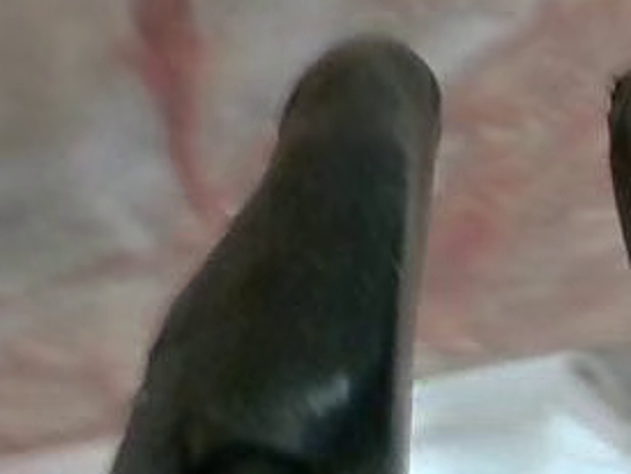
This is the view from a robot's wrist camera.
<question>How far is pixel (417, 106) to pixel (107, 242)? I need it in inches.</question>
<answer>10.6 inches</answer>
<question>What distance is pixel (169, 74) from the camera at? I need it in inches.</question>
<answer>10.4 inches</answer>
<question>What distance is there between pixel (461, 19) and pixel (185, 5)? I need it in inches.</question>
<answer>3.4 inches</answer>
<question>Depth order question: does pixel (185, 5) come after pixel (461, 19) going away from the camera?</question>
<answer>No</answer>
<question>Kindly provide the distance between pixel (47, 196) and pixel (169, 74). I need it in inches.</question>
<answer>2.5 inches</answer>
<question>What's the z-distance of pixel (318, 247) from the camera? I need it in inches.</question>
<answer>2.4 inches</answer>
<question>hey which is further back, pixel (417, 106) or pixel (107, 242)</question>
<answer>Pixel (107, 242)</answer>
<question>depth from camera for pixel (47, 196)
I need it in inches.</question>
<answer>11.9 inches</answer>
